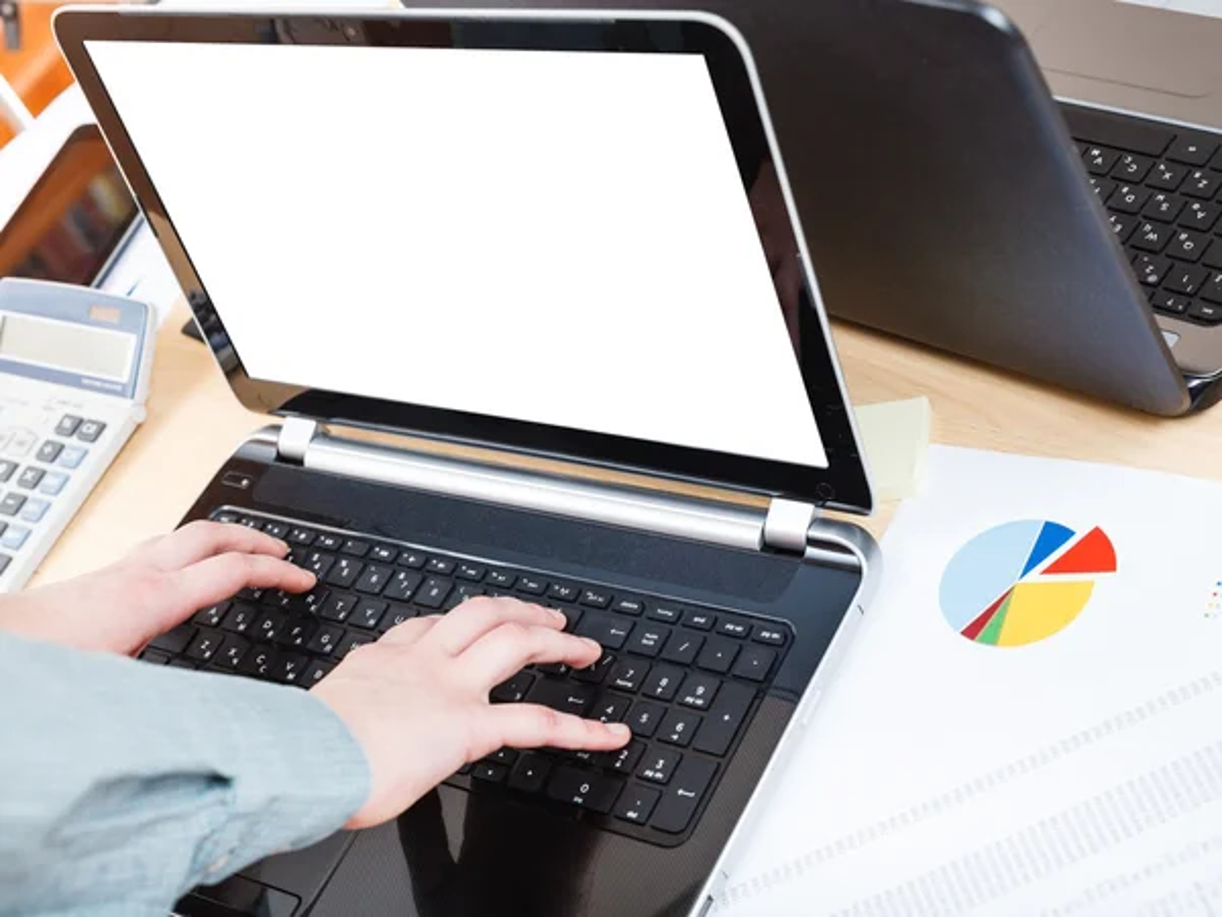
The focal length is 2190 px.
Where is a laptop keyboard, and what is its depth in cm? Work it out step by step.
Pixel: (630, 681)
Endpoints: (196, 614), (746, 724)
Apparent size = sqrt((746 - 196)^2 + (724 - 614)^2) = 561 px
Actual size: about 27.4 cm
Depth = focal length * actual size / apparent size = 2190 * 27.4 / 561 = 107.0 cm
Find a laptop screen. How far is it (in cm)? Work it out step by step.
Pixel: (477, 231)
Endpoints: (117, 109), (789, 335)
Apparent size = sqrt((789 - 117)^2 + (335 - 109)^2) = 709 px
Actual size: about 34.4 cm
Depth = focal length * actual size / apparent size = 2190 * 34.4 / 709 = 106.3 cm
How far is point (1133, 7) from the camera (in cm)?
126.4
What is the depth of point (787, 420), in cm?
104.7
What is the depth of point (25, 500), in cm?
129.1
